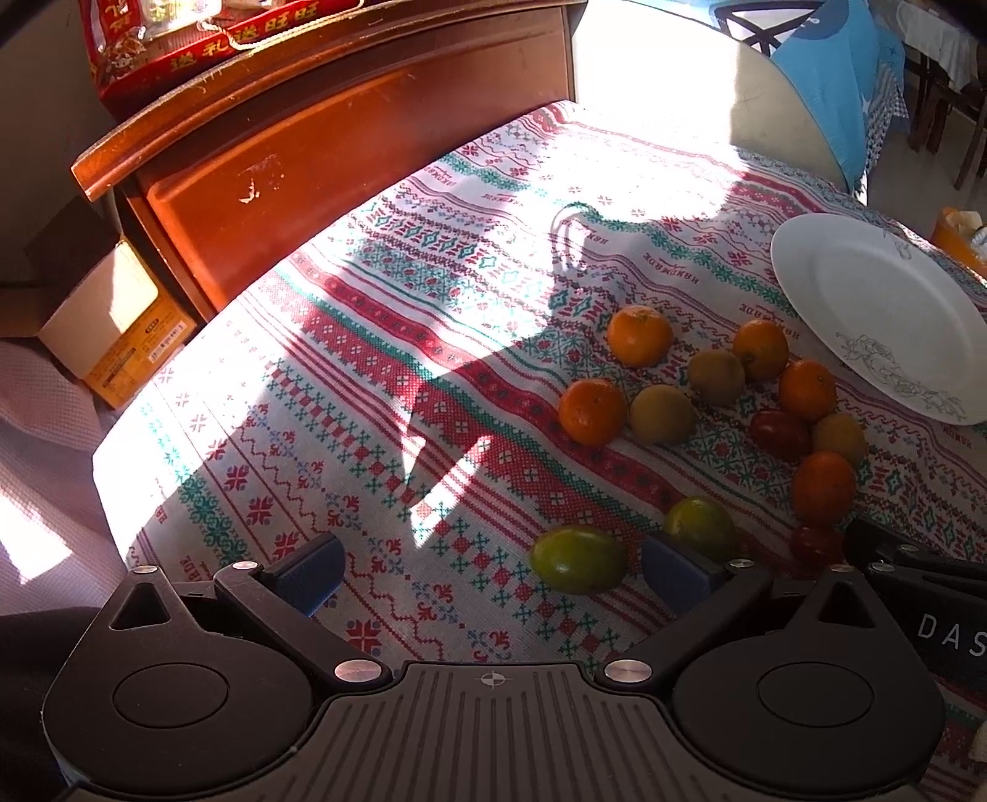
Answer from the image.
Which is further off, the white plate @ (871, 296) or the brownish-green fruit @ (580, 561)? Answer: white plate
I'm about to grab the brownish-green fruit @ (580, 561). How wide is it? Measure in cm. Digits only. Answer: 3.6
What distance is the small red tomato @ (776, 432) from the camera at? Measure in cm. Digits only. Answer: 18.2
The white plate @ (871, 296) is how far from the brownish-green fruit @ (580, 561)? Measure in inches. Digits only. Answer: 11.0
